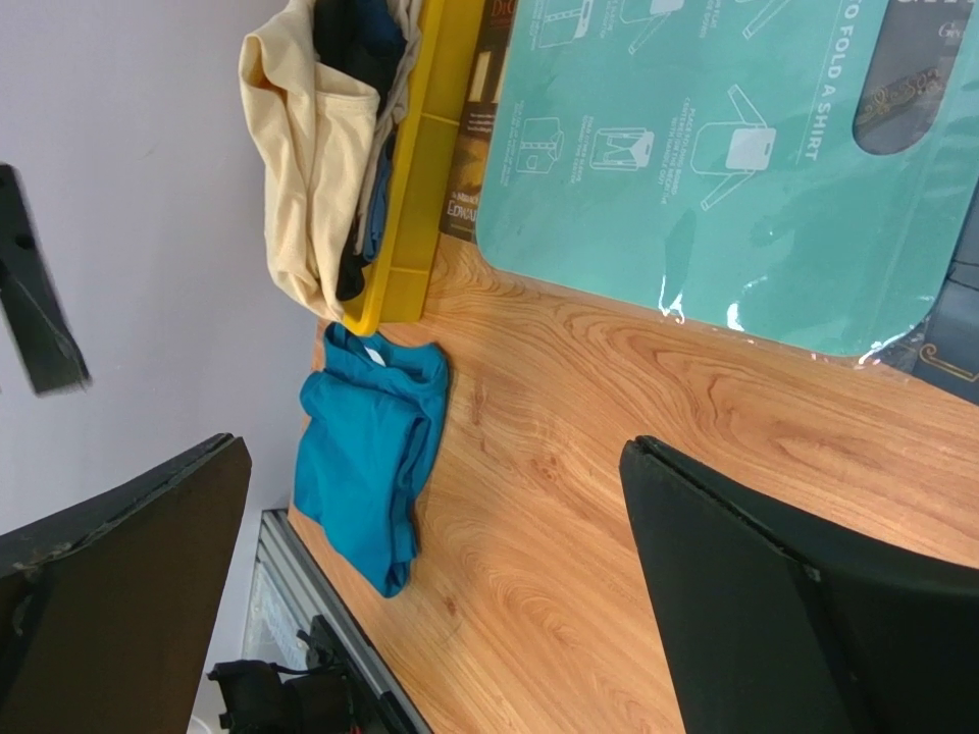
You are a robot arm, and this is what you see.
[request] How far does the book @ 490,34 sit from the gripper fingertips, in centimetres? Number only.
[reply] 44.3
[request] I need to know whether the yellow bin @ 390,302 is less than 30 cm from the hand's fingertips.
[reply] no
